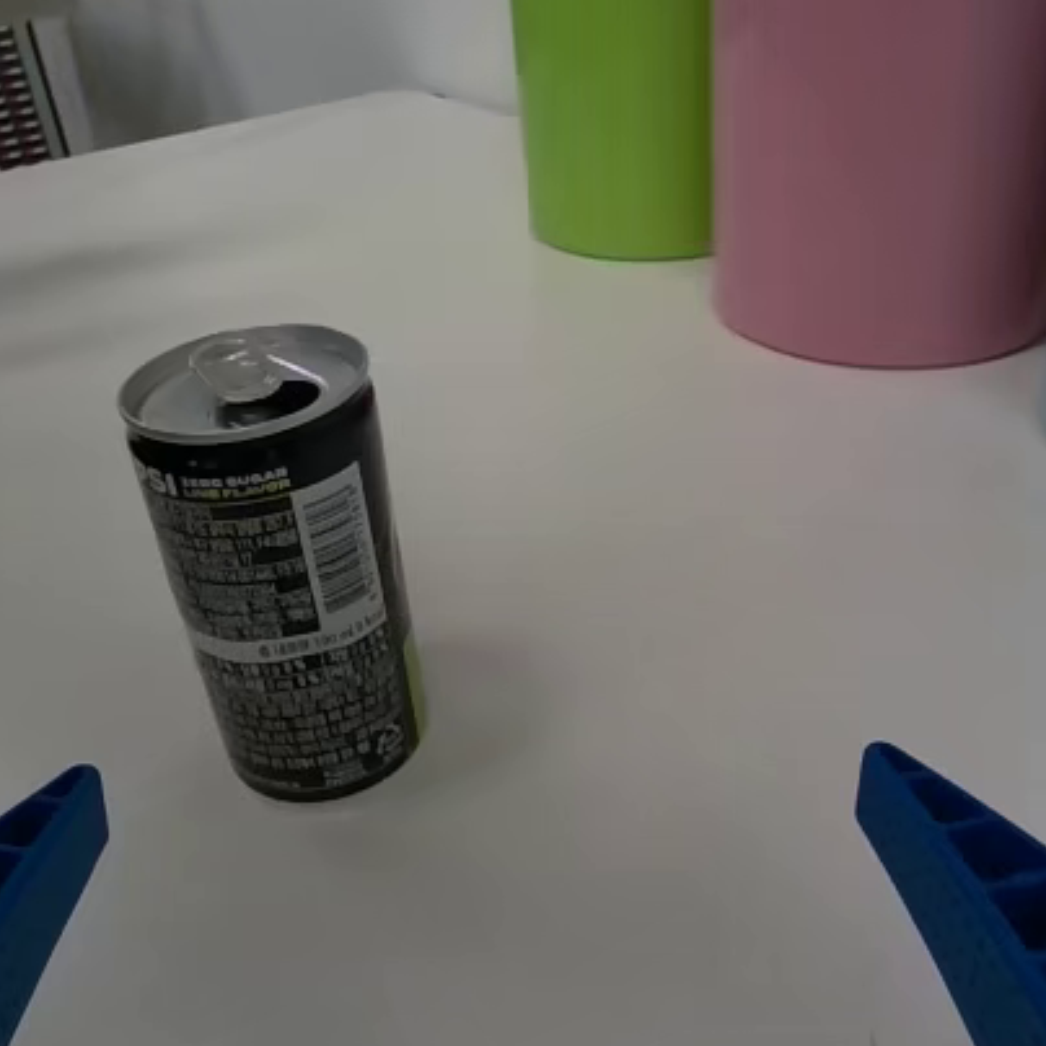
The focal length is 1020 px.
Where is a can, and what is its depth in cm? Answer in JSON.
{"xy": [267, 503], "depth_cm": 19.9}
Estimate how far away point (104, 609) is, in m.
0.322
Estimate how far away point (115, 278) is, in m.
0.604
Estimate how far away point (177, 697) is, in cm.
28.4
